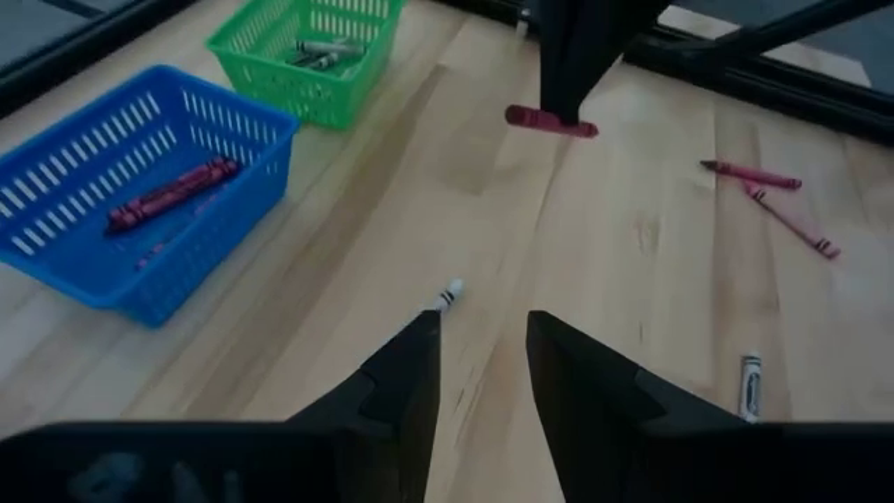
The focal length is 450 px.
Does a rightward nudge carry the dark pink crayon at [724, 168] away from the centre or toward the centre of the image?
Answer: away from the centre
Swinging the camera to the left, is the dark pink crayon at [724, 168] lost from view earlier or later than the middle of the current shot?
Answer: earlier
